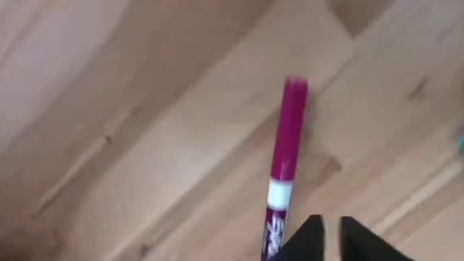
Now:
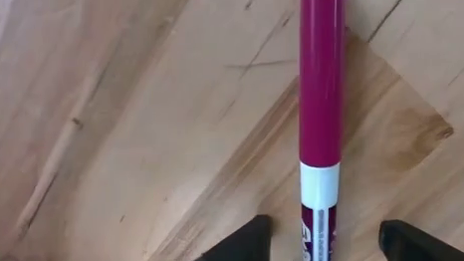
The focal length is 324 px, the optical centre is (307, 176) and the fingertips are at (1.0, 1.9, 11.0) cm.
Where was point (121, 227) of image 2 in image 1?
[120, 213]
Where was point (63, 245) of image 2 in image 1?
[70, 224]
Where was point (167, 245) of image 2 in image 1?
[152, 228]
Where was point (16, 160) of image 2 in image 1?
[55, 159]
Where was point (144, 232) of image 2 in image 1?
[137, 218]
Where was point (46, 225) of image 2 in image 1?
[62, 206]
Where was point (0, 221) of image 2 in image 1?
[23, 201]
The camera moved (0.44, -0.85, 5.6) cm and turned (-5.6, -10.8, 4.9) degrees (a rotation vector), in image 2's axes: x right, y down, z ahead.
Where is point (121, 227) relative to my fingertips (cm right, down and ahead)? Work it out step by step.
Match in image 1: (120, 213)
Lens distortion: small
Without the rotation = (120, 213) rotated by (5.6, 10.8, -4.9) degrees = (197, 191)
Disparity in x = 197 - 121 = 76 px
Pixels from centre = 197 - 307 = -110 px
Depth = (focal length * move right - pixels from centre * move ahead) / disparity = (324 * 0.44 - (-110) * 5.6) / 76 = (142.56 - (-616)) / 76 = 758.56 / 76 = 10.0 cm
Right of the camera = (x - centre x) * depth / focal length = (121 - 307) * 10.0 / 324 = -5.7 cm
Down from the camera = (y - centre y) * depth / focal length = (227 - 176) * 10.0 / 324 = 1.6 cm
Offset = (right, down, depth) - fingertips = (-5.7, 1.6, 10.0) - (1.0, 1.9, 11.0) = (-6.7, -0.3, -1.0) cm
If I closed now, would that point be between the fingertips? no
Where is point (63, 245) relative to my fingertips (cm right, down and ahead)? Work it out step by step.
Match in image 1: (70, 224)
Lens distortion: small
Without the rotation = (70, 224) rotated by (5.6, 10.8, -4.9) degrees = (158, 204)
Disparity in x = 158 - 63 = 95 px
Pixels from centre = 158 - 307 = -149 px
Depth = (focal length * move right - pixels from centre * move ahead) / disparity = (324 * 0.44 - (-149) * 5.6) / 95 = (142.56 - (-834.4)) / 95 = 976.96 / 95 = 10.3 cm
Right of the camera = (x - centre x) * depth / focal length = (63 - 307) * 10.3 / 324 = -7.8 cm
Down from the camera = (y - centre y) * depth / focal length = (245 - 176) * 10.3 / 324 = 2.2 cm
Offset = (right, down, depth) - fingertips = (-7.8, 2.2, 10.3) - (1.0, 1.9, 11.0) = (-8.8, 0.3, -0.7) cm
If I closed now, would that point be between the fingertips? no
